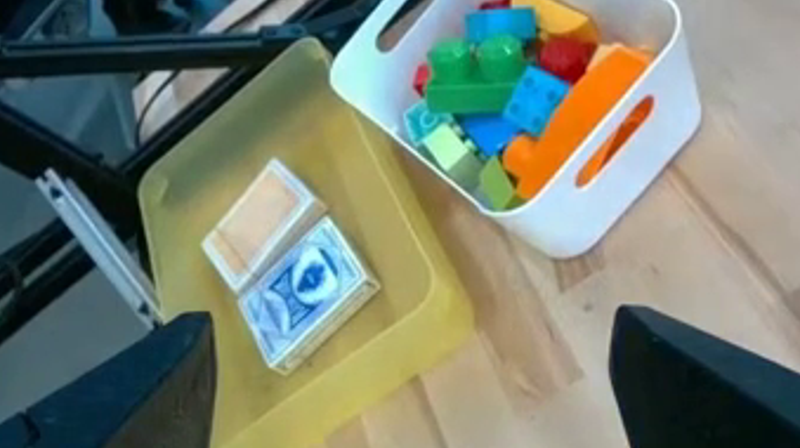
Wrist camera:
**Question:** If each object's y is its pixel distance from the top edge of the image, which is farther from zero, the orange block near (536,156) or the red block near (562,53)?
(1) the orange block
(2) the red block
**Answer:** 1

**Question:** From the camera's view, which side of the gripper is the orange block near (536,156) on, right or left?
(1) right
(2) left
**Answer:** 1

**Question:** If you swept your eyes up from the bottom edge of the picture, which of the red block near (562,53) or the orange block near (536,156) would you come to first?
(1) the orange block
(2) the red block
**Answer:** 1

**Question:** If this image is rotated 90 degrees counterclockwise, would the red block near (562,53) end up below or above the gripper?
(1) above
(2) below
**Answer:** 1

